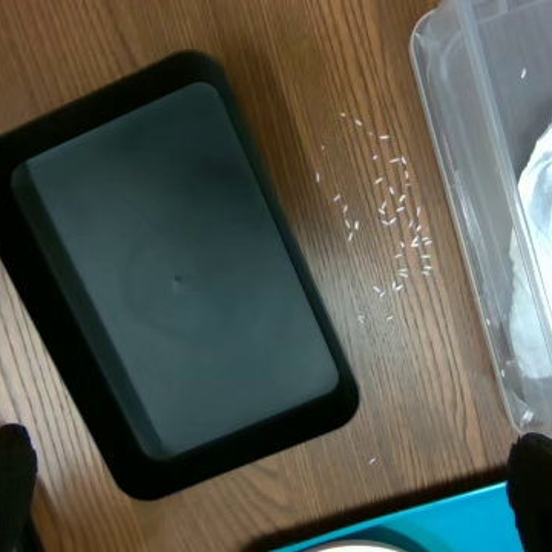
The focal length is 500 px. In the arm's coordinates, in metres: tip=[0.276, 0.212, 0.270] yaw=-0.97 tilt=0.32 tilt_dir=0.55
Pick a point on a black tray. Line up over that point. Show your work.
Black tray: at (121, 193)
Going straight down, the gripper lands at: (267, 273)
Error right in the picture ~ -0.107 m
Error up in the picture ~ 0.056 m
Picture right, in the arm's axes = (cos(yaw), sin(yaw)) = (cos(-0.97), sin(-0.97)) = (0.565, -0.825)
Picture up, in the arm's axes = (-sin(yaw), cos(yaw)) = (0.825, 0.565)
Move = error right * picture right + error up * picture up = -0.107 * (0.565, -0.825) + 0.056 * (0.825, 0.565) = (-0.014, 0.120) m
New position = tip + move = (0.276, 0.212) + (-0.014, 0.120) = (0.262, 0.332) m
Distance to move = sqrt((-0.014)**2 + 0.120**2) = 0.121 m
Lined up before the move (within 0.02 m)? 0.121 >= 0.02, so no
